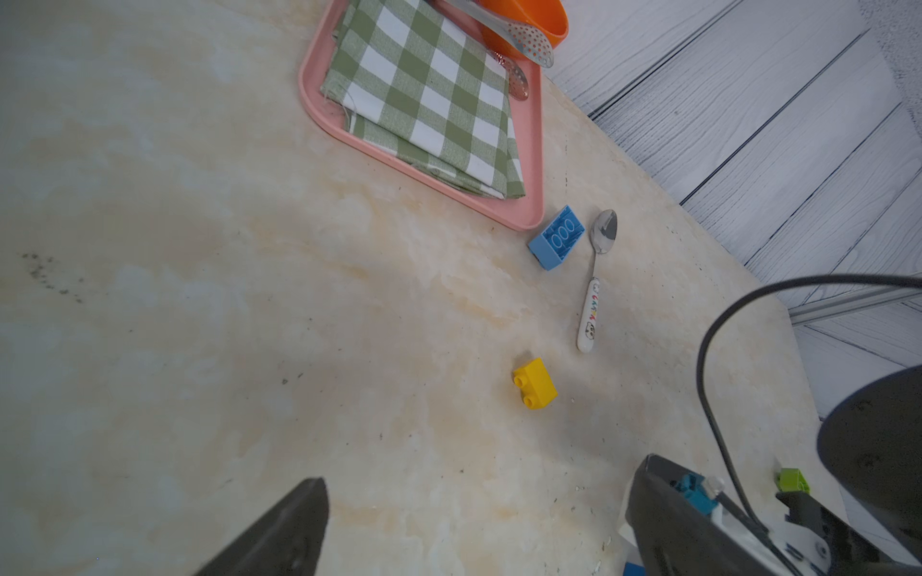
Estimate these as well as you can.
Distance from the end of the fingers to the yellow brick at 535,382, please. The fingertips are 6.2in from the yellow brick at 535,382.
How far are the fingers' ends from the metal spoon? My estimate: 11.1in.
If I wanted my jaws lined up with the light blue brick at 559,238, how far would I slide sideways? Close to 3.3in to the right.
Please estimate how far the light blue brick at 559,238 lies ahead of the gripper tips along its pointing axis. 9.3in in the pointing direction.
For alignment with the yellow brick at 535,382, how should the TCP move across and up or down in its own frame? To line the gripper up with the yellow brick at 535,382 in its own frame, it should move 1.9in to the right and 2.8in down.
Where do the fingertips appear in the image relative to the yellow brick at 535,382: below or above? The fingertips appear below the yellow brick at 535,382 in the image.
